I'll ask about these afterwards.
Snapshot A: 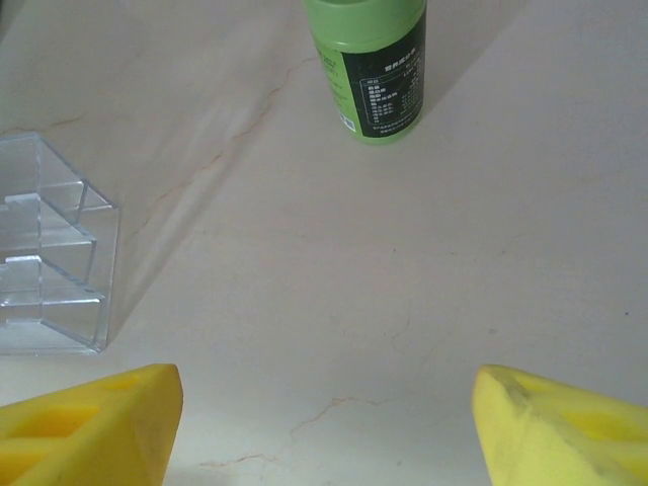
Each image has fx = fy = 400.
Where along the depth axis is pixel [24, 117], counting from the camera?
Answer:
Approximately 30.2 cm.
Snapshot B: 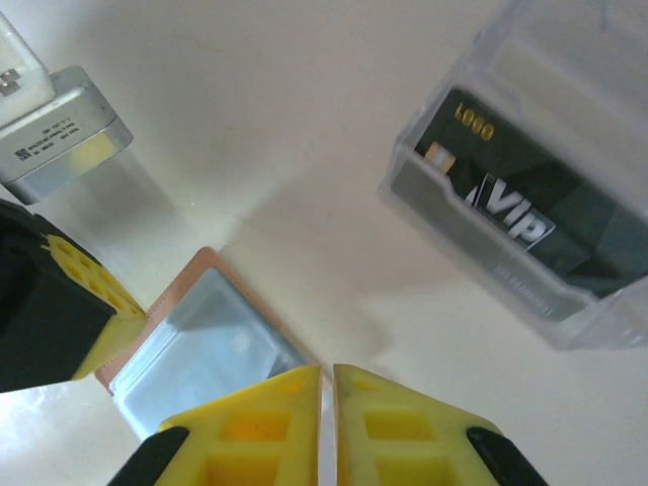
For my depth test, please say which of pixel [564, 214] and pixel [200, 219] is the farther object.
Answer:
Pixel [200, 219].
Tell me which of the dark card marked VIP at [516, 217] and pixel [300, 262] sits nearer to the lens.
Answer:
The dark card marked VIP at [516, 217].
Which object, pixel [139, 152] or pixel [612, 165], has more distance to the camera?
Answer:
Pixel [139, 152].
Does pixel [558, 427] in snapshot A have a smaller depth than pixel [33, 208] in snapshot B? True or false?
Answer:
True.
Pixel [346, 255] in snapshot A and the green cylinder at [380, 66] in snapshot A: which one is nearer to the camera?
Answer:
The green cylinder at [380, 66] in snapshot A.
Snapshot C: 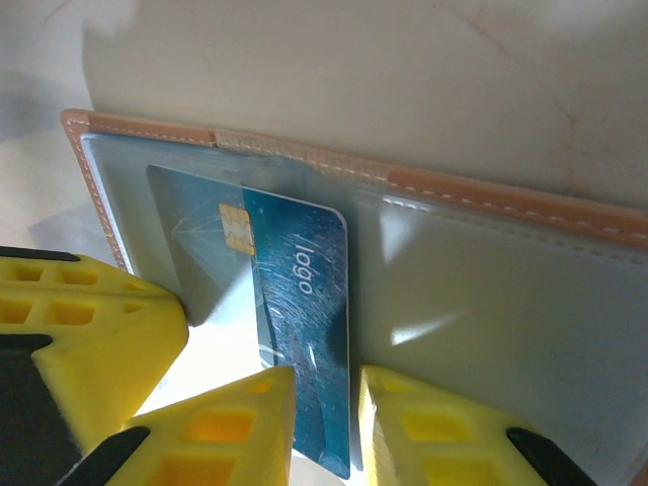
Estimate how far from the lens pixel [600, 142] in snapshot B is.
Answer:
Approximately 16.1 cm.
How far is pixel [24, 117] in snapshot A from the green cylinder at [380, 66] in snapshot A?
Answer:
Approximately 28.8 cm.
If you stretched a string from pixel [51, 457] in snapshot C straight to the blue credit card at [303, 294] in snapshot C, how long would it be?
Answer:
Approximately 7.0 cm.
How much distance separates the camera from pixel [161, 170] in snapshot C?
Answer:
Approximately 9.3 cm.
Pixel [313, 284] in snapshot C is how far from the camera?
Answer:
Approximately 8.1 cm.
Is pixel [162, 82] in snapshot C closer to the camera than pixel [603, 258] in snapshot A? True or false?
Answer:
True.
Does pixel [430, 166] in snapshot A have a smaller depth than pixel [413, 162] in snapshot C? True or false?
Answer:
False.
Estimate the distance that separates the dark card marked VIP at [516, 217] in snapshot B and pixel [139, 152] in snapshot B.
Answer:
Approximately 19.6 cm.
